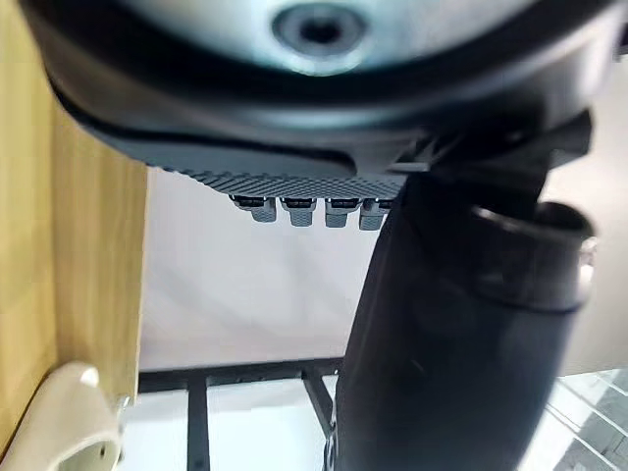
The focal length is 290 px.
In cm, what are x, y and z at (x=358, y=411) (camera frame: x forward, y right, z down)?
(6.6, 0.8, 3.7)

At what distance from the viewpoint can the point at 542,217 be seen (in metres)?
0.04

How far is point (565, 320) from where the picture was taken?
0.148 ft

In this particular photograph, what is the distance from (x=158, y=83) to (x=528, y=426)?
7.2 centimetres

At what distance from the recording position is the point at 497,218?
4.7cm

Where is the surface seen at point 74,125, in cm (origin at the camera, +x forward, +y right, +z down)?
(22.0, -19.0, -9.5)

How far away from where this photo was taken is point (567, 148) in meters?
0.04

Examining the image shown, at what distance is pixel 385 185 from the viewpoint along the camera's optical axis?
0.221ft

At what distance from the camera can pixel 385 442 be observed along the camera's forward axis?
0.198ft

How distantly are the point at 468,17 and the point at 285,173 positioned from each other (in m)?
0.04

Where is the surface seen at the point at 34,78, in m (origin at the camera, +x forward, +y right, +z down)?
(0.201, -0.205, -0.122)

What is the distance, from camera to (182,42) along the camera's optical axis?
3.9 cm

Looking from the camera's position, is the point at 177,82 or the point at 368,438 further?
the point at 368,438

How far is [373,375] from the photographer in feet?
0.21

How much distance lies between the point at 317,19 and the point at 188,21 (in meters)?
0.02

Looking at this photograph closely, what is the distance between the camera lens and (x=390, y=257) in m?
0.06

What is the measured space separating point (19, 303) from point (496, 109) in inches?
13.03

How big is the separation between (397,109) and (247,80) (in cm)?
2.2

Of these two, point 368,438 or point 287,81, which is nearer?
point 287,81

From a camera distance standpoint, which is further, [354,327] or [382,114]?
[354,327]

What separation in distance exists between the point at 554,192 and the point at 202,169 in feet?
2.57
